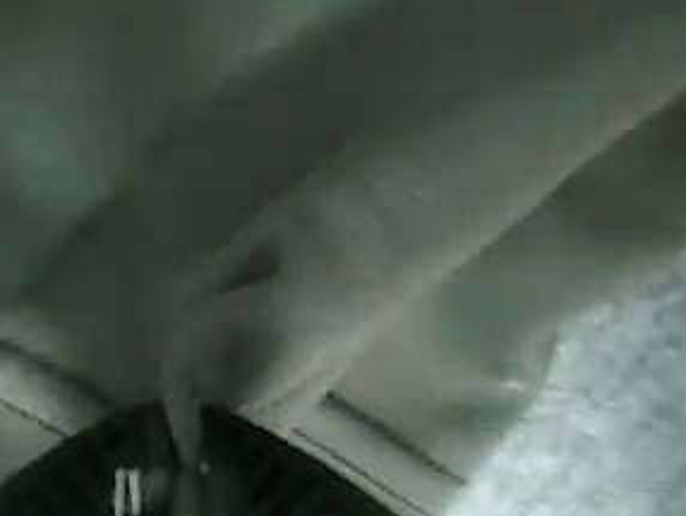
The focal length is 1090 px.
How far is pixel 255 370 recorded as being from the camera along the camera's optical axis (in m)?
0.131

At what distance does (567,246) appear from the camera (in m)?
0.144

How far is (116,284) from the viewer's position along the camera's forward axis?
0.130 metres

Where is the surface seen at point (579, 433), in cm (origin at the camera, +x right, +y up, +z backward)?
(3.6, -2.7, -17.4)

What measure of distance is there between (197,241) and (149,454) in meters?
0.026

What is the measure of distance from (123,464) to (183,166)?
1.37 inches

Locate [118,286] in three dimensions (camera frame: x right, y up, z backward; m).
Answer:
(-0.027, -0.004, -0.130)

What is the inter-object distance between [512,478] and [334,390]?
0.147ft

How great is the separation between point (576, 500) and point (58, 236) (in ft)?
0.322

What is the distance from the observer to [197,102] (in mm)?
125

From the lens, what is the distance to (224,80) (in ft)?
0.408

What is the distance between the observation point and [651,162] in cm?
14.4

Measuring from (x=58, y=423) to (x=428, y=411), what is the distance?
1.92 inches

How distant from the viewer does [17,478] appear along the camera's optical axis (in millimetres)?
112

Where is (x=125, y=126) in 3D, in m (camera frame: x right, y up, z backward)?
(-0.025, 0.015, -0.123)

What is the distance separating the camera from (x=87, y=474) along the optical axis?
0.115 m

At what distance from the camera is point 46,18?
11.5cm
